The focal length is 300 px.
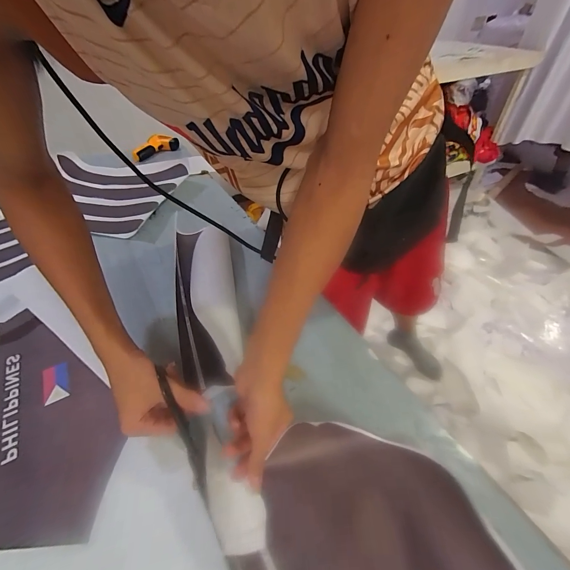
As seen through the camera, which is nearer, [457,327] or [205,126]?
[205,126]

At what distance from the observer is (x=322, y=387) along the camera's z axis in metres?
0.427

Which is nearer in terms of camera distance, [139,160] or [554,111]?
[139,160]

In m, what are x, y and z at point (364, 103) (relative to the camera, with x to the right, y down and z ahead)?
(0.061, -0.139, 0.232)

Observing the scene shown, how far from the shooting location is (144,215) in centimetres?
71.2

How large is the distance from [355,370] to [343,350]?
35 mm

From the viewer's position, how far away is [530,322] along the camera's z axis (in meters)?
1.340

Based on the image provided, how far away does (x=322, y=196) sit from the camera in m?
0.294

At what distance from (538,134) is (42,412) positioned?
275.9cm

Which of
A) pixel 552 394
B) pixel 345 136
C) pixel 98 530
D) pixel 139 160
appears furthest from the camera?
pixel 552 394

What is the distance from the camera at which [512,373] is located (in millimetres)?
1190

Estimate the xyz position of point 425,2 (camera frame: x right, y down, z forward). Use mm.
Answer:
(88, -177, 191)

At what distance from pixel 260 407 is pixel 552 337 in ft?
4.910

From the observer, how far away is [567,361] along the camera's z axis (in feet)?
4.059

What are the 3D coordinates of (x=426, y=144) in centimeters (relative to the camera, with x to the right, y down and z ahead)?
(20.4, -20.3, 44.0)

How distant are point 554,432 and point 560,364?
0.335m

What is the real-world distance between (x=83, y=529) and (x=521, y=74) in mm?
2879

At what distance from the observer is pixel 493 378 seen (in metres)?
1.185

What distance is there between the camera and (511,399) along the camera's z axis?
110.6 cm

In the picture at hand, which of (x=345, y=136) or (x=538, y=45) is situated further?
(x=538, y=45)

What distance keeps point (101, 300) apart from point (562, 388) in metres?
1.566

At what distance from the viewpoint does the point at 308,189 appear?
30.6 cm

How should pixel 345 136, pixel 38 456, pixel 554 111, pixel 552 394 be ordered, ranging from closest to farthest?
1. pixel 345 136
2. pixel 38 456
3. pixel 552 394
4. pixel 554 111
